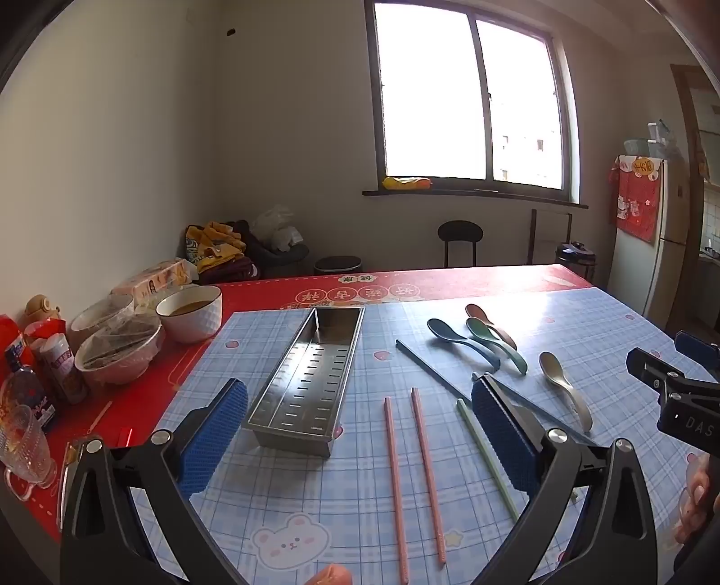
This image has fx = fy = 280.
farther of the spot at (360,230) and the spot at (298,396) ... the spot at (360,230)
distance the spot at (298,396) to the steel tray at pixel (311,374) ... 4.8 cm
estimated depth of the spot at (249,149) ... 122.2 cm
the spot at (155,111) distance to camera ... 64.0 cm
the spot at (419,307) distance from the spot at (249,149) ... 125.0 cm
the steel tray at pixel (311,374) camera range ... 38.2 cm
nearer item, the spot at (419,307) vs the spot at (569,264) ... the spot at (419,307)
